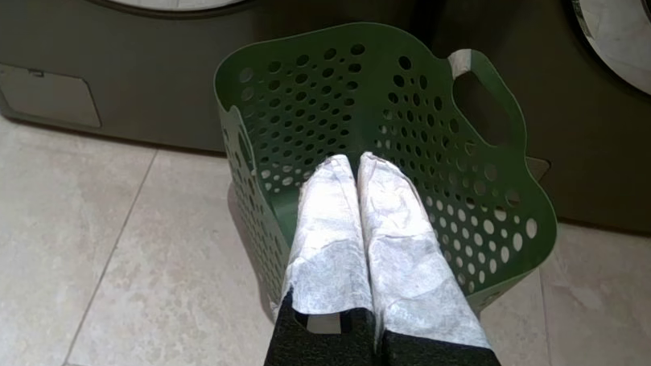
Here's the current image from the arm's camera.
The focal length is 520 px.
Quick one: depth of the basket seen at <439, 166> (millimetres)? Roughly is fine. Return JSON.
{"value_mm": 682}
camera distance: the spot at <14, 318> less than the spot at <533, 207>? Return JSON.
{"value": false}
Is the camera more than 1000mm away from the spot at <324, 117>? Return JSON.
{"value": false}
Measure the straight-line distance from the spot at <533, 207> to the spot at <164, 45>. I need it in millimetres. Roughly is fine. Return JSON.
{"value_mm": 527}
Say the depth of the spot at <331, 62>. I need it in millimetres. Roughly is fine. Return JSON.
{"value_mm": 696}
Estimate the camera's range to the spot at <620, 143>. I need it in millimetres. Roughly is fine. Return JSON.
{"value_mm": 738}
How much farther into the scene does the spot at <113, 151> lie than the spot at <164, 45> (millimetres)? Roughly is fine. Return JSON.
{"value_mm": 185}
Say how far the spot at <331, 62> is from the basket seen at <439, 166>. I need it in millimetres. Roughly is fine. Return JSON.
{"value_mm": 198}
